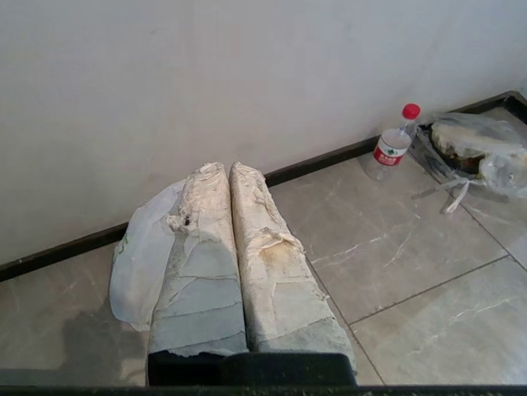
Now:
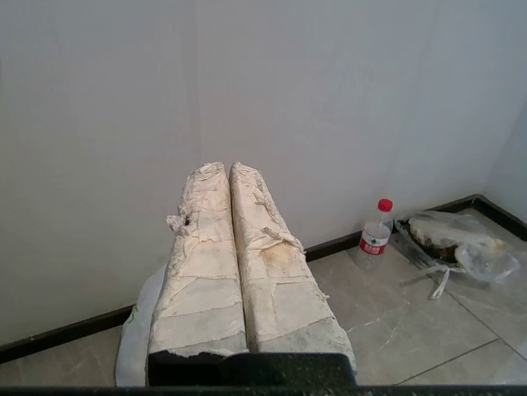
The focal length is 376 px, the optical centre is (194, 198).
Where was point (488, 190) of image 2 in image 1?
[525, 87]
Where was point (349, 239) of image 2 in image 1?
[362, 146]
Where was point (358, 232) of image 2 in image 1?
[373, 138]
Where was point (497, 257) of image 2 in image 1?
[525, 169]
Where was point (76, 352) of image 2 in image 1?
[69, 272]
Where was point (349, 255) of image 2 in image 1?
[360, 164]
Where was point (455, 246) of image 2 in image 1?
[480, 157]
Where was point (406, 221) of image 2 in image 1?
[428, 125]
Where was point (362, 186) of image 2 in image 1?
[386, 87]
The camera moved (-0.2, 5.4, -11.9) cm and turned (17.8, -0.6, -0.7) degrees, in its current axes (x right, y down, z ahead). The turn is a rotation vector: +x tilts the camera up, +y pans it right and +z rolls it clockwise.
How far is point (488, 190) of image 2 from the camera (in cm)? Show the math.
In image 1: (525, 87)
Lens distortion: too large to triangulate
Estimated depth ≈ 118.0 cm
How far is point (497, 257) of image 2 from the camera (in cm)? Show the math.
In image 1: (525, 169)
Lens distortion: too large to triangulate
Estimated depth ≈ 93.3 cm
